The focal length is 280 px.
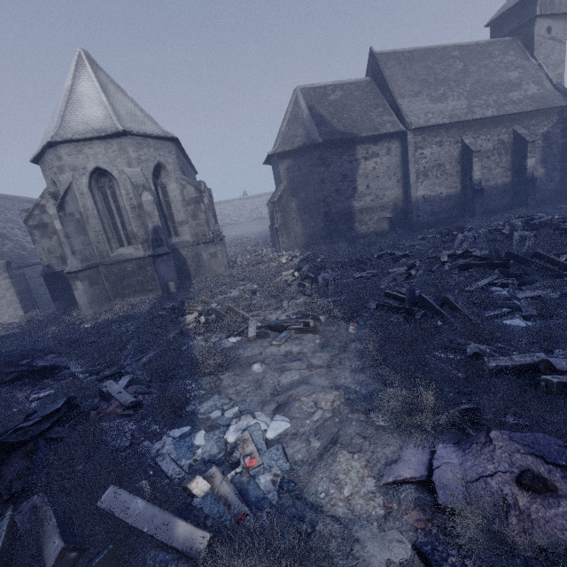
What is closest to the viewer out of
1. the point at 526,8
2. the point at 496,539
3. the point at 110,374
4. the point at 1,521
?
the point at 496,539

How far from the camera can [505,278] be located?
7.99m

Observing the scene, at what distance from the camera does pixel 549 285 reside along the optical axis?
693 cm

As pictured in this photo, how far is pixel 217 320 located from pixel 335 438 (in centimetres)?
586

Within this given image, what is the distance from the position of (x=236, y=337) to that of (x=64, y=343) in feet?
18.9

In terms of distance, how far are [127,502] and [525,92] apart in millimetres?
31202

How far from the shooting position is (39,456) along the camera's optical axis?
394 centimetres

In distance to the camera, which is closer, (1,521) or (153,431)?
(1,521)

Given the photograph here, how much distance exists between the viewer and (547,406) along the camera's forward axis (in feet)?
10.6

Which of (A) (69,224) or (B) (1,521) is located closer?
(B) (1,521)

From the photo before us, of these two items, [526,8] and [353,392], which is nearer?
[353,392]

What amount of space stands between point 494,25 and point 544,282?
29797 mm

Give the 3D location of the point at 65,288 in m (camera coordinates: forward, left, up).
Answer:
(14.28, 11.00, -0.25)

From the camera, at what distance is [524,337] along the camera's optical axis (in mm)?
4832

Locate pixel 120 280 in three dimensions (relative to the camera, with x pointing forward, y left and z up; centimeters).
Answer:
(1327, 761, 15)

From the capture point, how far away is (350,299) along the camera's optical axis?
8.46 meters

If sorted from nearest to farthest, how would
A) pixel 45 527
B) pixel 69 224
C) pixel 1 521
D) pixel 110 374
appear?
pixel 45 527, pixel 1 521, pixel 110 374, pixel 69 224

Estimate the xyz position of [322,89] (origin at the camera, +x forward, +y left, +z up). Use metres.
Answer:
(20.86, -2.84, 14.24)

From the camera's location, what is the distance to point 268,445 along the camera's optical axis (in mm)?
3955

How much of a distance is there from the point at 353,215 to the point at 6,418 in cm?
1951

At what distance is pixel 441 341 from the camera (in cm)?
523

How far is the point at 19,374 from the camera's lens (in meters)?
7.20

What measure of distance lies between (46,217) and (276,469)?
16.2m
